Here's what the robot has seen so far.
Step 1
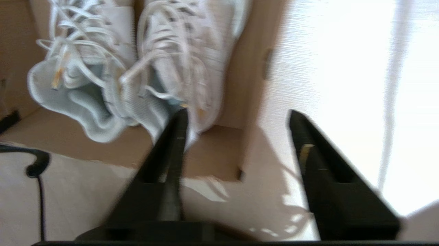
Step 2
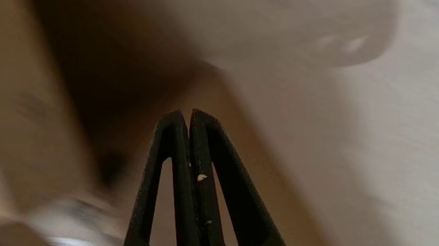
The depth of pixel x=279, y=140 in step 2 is 10.4 inches.
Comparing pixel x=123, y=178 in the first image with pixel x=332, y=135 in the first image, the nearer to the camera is pixel x=332, y=135 in the first image.
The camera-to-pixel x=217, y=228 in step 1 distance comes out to 20.4 inches.
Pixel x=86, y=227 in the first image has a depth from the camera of 22.8 inches.
